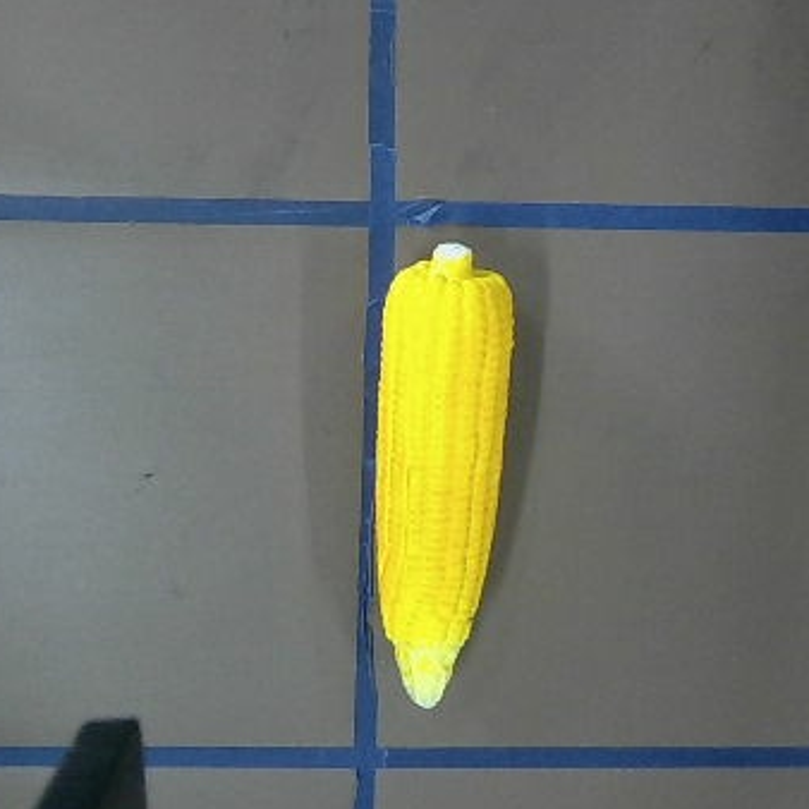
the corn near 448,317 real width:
4.6 centimeters
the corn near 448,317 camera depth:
39.8 centimeters
